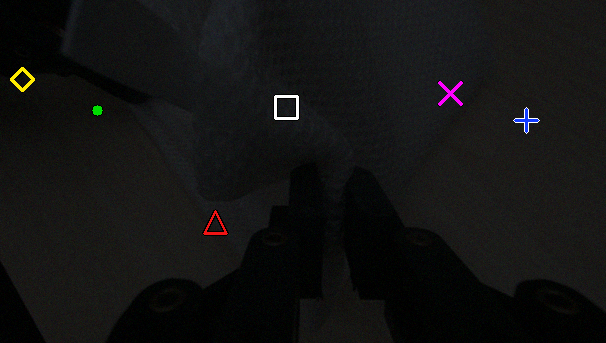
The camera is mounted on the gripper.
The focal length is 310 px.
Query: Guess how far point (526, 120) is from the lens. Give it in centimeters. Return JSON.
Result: {"answer_cm": 19.0}
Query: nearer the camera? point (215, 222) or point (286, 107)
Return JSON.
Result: {"answer": "point (286, 107)"}
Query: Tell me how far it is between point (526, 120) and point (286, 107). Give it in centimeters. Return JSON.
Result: {"answer_cm": 17.6}
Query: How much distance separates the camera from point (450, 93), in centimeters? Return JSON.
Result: {"answer_cm": 17.9}
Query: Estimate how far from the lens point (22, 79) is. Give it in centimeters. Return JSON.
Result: {"answer_cm": 23.1}
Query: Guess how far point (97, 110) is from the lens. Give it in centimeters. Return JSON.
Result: {"answer_cm": 21.7}
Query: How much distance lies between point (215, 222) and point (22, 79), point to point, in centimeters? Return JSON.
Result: {"answer_cm": 19.3}
